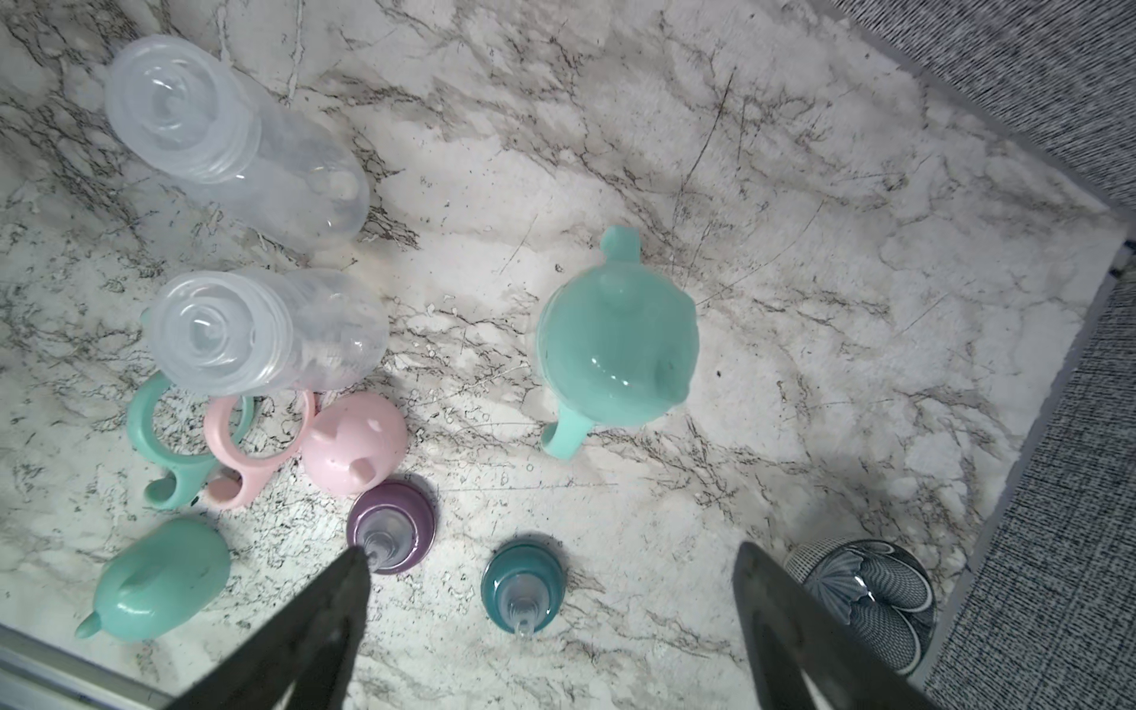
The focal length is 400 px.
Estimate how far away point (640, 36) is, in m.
0.32
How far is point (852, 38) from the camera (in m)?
0.33
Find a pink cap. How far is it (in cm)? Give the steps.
Pixel: (352, 452)
Opposite edges: (328, 407), (381, 481)
Size in the image = sqrt((381 - 328)^2 + (481 - 407)^2) = 91 px
True size: about 6.1 cm
Distance = focal length * true size / size in the image = 400 * 6.1 / 91 = 26.8 cm
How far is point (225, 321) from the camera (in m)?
0.17
